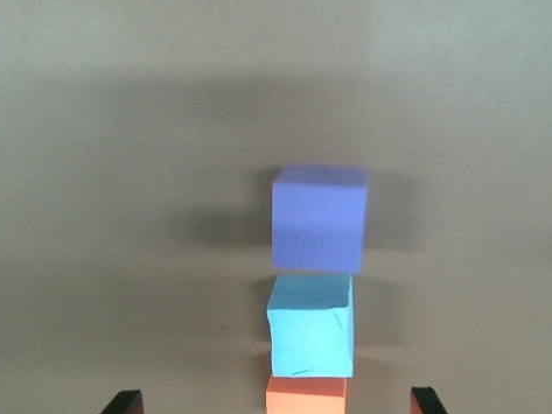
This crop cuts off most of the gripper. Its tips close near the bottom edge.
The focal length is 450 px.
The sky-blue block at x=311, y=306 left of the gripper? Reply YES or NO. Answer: NO
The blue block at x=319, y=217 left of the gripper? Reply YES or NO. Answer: NO
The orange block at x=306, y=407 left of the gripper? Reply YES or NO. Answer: NO
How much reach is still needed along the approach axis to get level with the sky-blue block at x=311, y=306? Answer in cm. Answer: around 16.9 centimeters
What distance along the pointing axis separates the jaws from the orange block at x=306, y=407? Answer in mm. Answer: around 184 millimeters
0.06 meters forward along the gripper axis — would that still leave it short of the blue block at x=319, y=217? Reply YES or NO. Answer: YES
